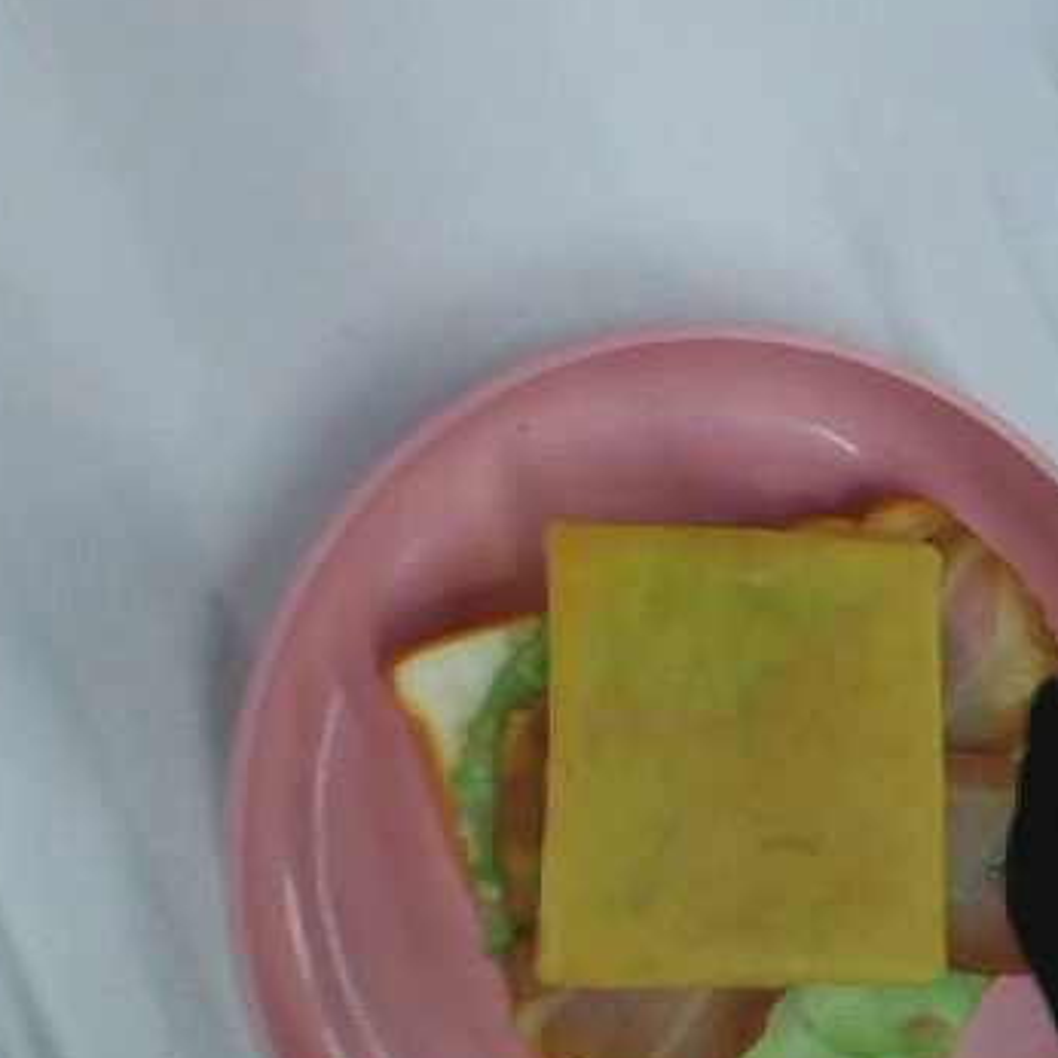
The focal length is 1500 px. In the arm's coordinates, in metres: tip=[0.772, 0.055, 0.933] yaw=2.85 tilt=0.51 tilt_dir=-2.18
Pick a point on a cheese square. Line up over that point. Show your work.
Cheese square: at (744, 778)
Where the gripper would land: (254, 667)
Error right in the image ≈ 0.095 m
Error up in the image ≈ -0.020 m
Image right, in the arm's axes = (cos(yaw), sin(yaw)) = (cos(2.85), sin(2.85)) = (-0.958, 0.287)
Image up, in the arm's axes = (-sin(yaw), cos(yaw)) = (-0.287, -0.958)
Move = error right * image right + error up * image up = 0.095 * (-0.958, 0.287) + (-0.020) * (-0.287, -0.958) = (-0.085, 0.046) m
Goal = tip + move = (0.772, 0.055) + (-0.085, 0.046) = (0.687, 0.101) m
Distance to move = sqrt((-0.085)^2 + 0.046^2) = 0.097 m
Lined up to begin with (within 0.02 m)? 0.097 >= 0.02, so no
